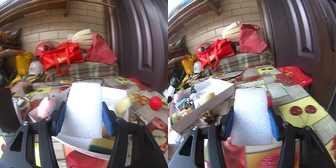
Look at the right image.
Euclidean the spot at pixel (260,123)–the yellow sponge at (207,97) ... 20.0 cm.
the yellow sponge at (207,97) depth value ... 22.2 cm.
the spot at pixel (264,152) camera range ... 10.6 cm.
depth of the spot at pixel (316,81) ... 41.8 cm.
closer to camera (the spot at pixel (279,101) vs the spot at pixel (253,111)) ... The spot at pixel (253,111).
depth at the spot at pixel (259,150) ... 11.3 cm.
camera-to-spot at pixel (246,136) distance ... 8.4 cm.
